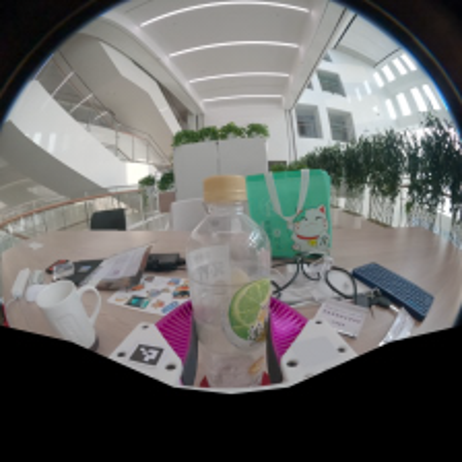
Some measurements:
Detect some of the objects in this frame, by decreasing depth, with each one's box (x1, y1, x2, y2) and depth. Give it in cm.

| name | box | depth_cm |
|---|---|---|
| green potted plant | [138, 173, 157, 206] | 309.1 |
| green potted plant | [159, 171, 175, 192] | 307.9 |
| green potted plant | [171, 130, 200, 146] | 273.9 |
| green potted plant | [198, 126, 219, 142] | 272.0 |
| green potted plant | [219, 122, 245, 140] | 270.1 |
| green potted plant | [245, 124, 270, 138] | 265.5 |
| green potted plant | [342, 138, 371, 214] | 239.5 |
| black chair | [91, 208, 126, 231] | 138.4 |
| white chair | [171, 198, 206, 231] | 99.5 |
| black power adapter | [144, 254, 186, 272] | 48.4 |
| green tote bag | [245, 169, 332, 258] | 46.6 |
| sticker sheet | [107, 274, 190, 316] | 36.9 |
| white paper card | [316, 299, 367, 338] | 22.8 |

